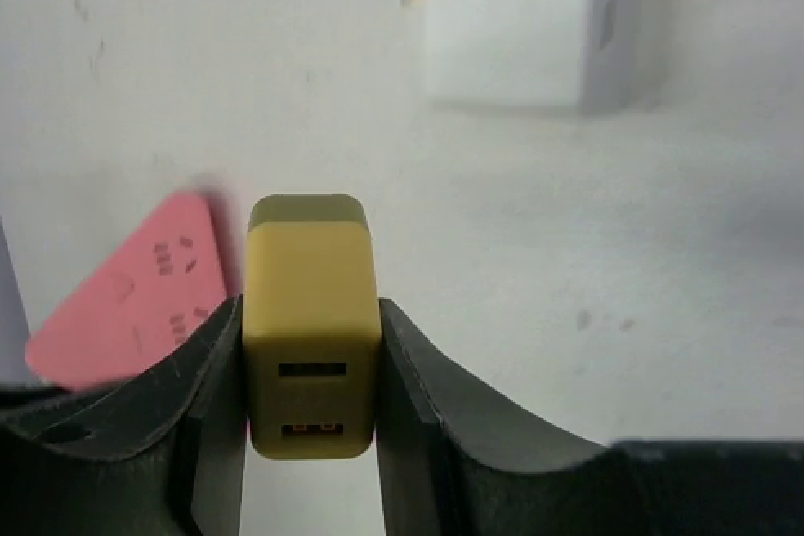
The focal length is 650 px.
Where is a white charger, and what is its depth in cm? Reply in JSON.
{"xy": [531, 8], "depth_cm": 18.2}
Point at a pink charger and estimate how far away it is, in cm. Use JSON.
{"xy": [159, 286], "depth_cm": 34.9}
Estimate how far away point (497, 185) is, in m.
0.239
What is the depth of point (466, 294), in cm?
26.2
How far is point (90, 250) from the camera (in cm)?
52.3
